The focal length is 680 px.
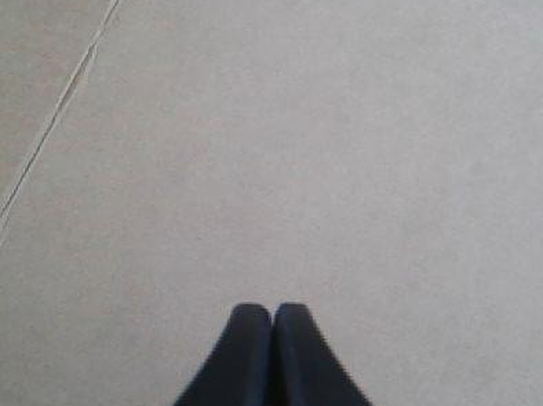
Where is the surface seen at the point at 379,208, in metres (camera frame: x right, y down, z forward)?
(0.047, 0.002, 0.299)

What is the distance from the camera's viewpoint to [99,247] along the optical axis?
284 millimetres

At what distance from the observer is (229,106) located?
30.8cm

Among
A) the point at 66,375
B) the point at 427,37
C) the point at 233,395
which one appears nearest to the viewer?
the point at 233,395

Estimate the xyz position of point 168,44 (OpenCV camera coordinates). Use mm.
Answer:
(-48, -74, 315)

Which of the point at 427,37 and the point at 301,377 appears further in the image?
the point at 427,37

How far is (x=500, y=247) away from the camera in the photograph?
0.30m

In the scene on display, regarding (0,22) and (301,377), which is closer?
(301,377)

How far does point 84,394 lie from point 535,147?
0.728ft

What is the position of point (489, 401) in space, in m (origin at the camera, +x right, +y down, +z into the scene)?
(0.087, 0.079, 0.278)

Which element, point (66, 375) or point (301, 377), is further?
point (66, 375)

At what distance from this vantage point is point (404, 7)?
33.2 cm

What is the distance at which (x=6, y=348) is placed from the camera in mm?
269

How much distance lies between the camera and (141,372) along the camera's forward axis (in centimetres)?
27.0

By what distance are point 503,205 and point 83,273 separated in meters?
0.18

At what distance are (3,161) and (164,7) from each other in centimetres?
10.3

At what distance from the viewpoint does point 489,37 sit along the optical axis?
12.99 inches

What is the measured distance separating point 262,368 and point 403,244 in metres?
0.21

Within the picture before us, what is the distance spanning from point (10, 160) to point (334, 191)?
0.14 metres

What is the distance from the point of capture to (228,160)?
0.30 meters

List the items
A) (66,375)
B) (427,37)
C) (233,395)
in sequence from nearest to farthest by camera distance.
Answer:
(233,395), (66,375), (427,37)

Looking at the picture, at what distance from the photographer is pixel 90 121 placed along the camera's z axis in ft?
0.98

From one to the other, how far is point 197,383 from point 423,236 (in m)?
0.22
